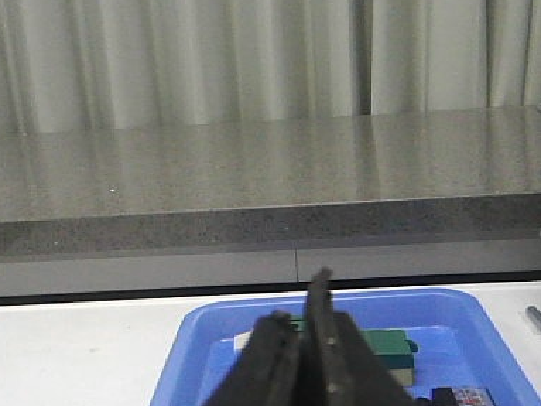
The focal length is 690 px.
Subtracting the depth of pixel [456, 399] from that of pixel [38, 303] gives 0.326 meters.
The distance from pixel [219, 4] to pixel [349, 338] is 1.326 meters.
Between pixel [420, 53] and pixel [349, 338], the greater distance from the camera belongs to pixel [420, 53].
Pixel [468, 272] sits 0.735 meters from the camera.
Measured from the camera, the farther of pixel [497, 290] and pixel [219, 4] is pixel [219, 4].
